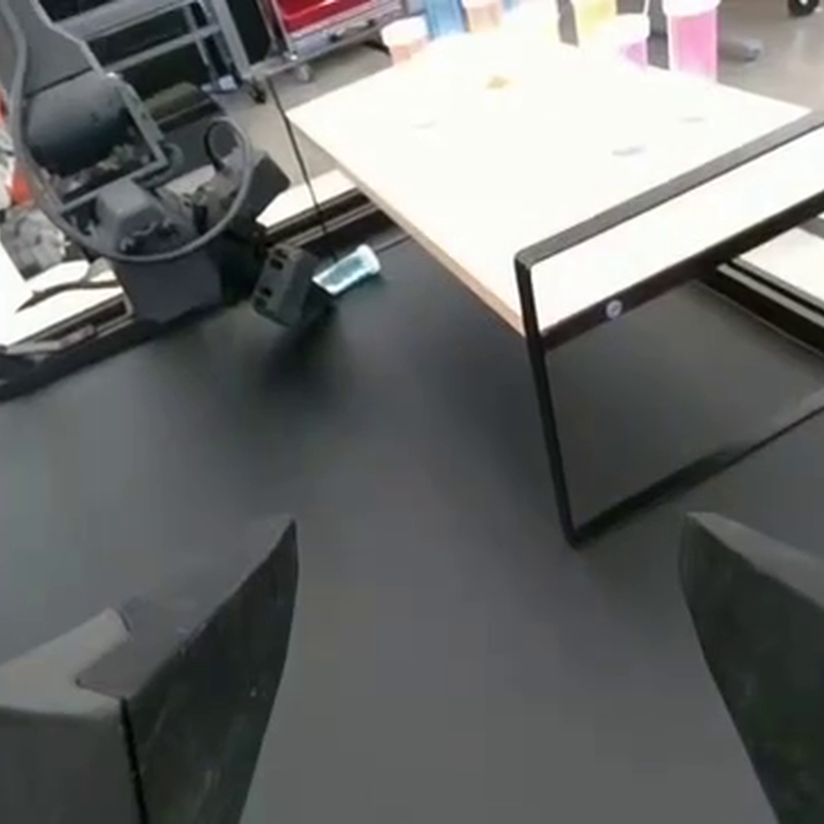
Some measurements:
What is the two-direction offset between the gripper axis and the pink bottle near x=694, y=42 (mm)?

Move the gripper 127 millimetres right and 101 millimetres up.

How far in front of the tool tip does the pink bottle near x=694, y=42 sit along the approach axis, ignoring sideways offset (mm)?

The pink bottle near x=694, y=42: 311 millimetres.

